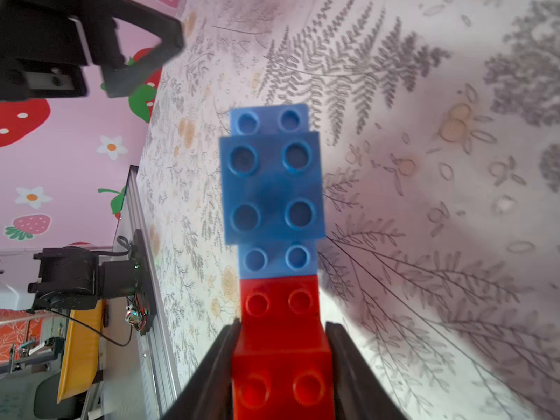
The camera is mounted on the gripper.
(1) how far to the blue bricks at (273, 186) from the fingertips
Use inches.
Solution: About 2.3in.
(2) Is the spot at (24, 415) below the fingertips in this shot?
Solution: Yes.
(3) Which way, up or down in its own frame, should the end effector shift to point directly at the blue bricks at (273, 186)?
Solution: Up.
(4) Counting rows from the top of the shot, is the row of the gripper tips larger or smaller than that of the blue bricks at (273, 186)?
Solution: Larger.
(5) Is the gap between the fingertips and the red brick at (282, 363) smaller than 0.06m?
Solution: Yes
